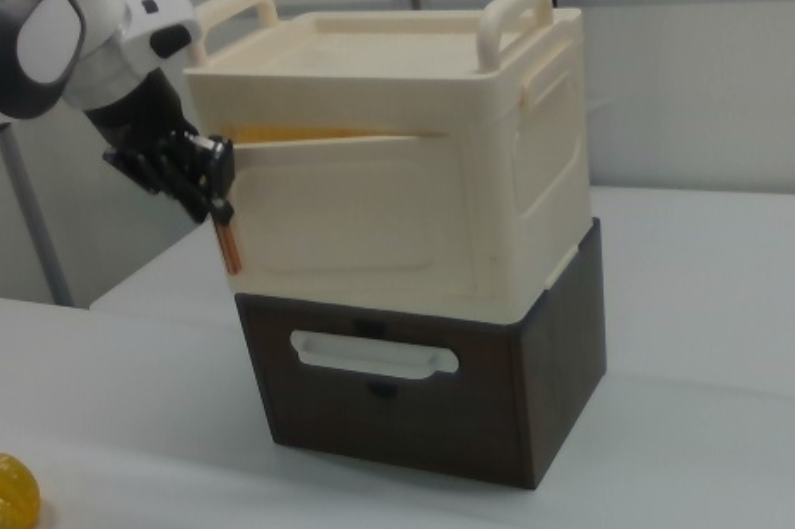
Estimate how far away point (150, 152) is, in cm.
93.9
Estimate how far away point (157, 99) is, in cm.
88.0
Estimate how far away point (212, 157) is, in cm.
91.5
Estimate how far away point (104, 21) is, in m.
0.81
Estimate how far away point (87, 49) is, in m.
0.81
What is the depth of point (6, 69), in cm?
71.8
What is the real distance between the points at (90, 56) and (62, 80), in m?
0.07
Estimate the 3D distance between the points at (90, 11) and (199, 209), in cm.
24.9
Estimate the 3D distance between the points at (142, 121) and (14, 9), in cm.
17.0
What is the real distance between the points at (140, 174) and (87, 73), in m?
0.17
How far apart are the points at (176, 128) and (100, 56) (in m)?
0.10
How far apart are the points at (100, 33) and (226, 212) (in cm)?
22.3
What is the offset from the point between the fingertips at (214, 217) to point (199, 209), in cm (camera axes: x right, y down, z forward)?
-1.4, -0.8, -0.3
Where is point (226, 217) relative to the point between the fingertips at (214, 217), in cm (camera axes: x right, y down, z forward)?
1.6, 0.4, -2.0
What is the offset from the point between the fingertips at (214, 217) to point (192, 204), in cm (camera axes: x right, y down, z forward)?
-1.9, -1.1, -1.3
